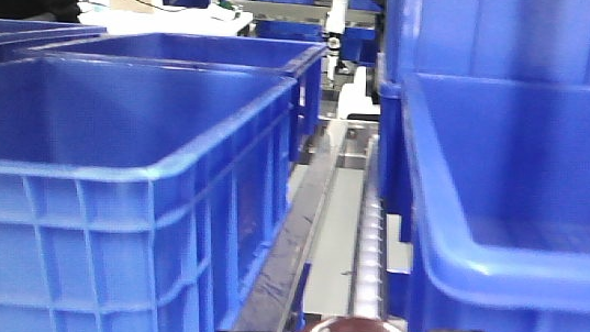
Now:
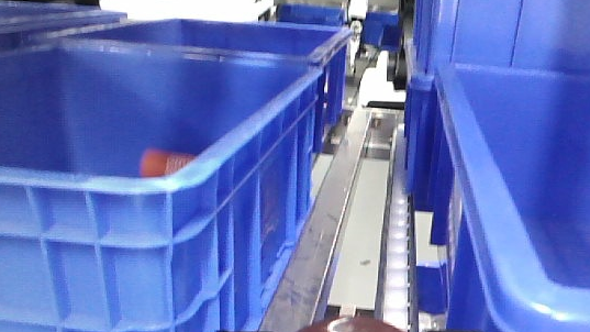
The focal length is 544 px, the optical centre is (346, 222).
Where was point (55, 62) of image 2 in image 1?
[39, 73]
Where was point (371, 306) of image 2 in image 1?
[346, 301]
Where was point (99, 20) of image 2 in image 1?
[80, 34]
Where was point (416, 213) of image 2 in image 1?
[388, 217]
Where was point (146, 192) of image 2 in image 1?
[130, 180]
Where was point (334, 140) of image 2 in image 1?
[311, 149]
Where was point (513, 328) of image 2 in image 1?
[446, 283]
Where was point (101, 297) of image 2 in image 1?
[89, 279]
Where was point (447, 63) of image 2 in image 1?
[412, 72]
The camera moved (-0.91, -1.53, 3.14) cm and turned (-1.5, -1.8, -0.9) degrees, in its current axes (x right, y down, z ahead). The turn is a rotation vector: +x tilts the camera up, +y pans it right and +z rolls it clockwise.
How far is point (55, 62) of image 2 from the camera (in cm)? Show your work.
In image 1: (39, 73)
Lens distortion: small
Corrected for the turn = (39, 73) rotated by (1.5, 1.8, 0.9) degrees = (61, 56)
Parallax in x = 61 - 55 = 6 px, too small to triangulate
Estimated depth ≈ 60.2 cm
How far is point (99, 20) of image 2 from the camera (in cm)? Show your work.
In image 1: (80, 34)
Lens distortion: small
Corrected for the turn = (80, 34) rotated by (1.5, 1.8, 0.9) degrees = (102, 17)
Parallax in x = 102 - 99 = 3 px, too small to triangulate
Estimated depth ≈ 89.9 cm
